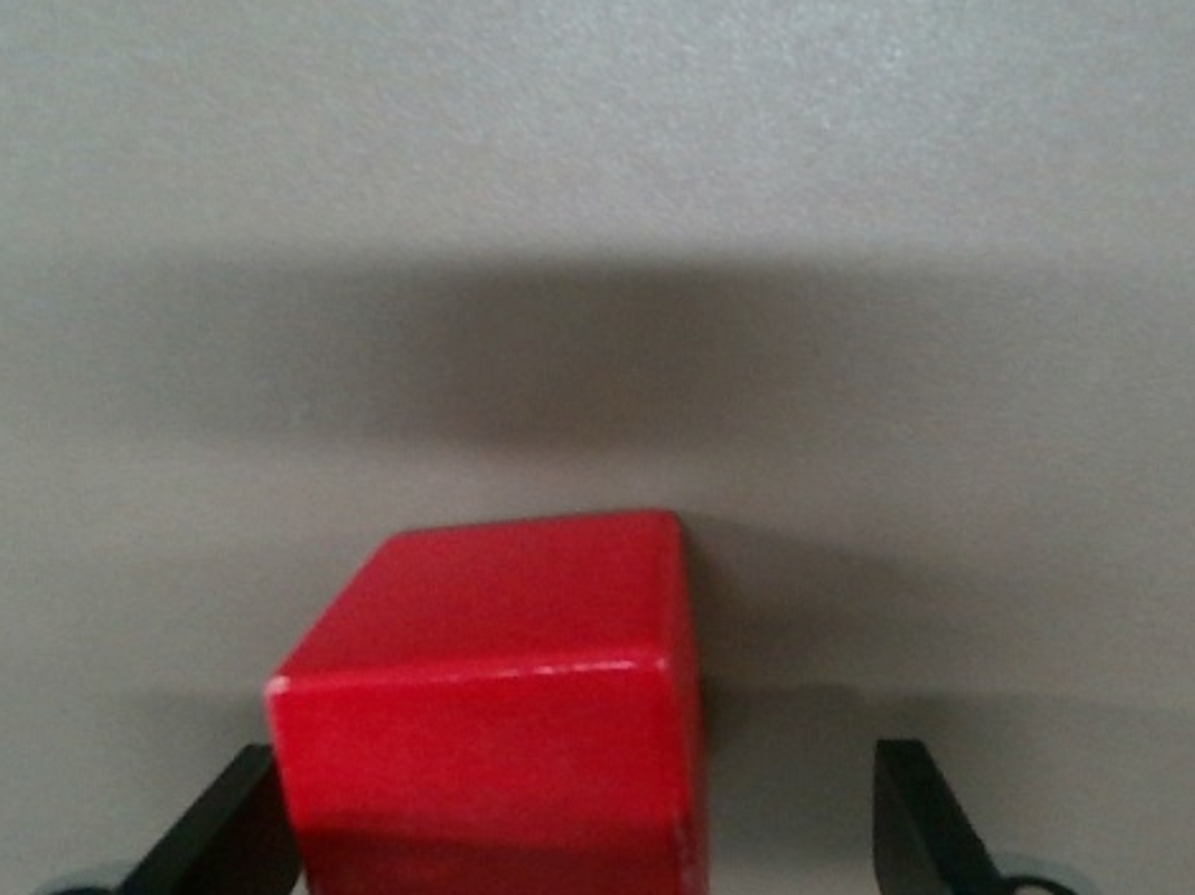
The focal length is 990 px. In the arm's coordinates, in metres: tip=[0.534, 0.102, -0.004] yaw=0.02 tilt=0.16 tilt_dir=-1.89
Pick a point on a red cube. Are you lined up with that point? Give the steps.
Red cube: at (494, 784)
Where the gripper would land: (586, 765)
Error right in the picture: about -0.005 m
Error up in the picture: about 0.026 m
Picture right, in the arm's axes = (cos(yaw), sin(yaw)) = (cos(0.02), sin(0.02)) = (1.000, 0.020)
Picture up, in the arm's axes = (-sin(yaw), cos(yaw)) = (-0.020, 1.000)
Move = error right * picture right + error up * picture up = -0.005 * (1.000, 0.020) + 0.026 * (-0.020, 1.000) = (-0.006, 0.026) m
Target = tip + move = (0.534, 0.102) + (-0.006, 0.026) = (0.528, 0.128) m
Length of the move = sqrt((-0.006)^2 + 0.026^2) = 0.027 m
Lined up (within 0.02 m)? 0.027 >= 0.02, so no
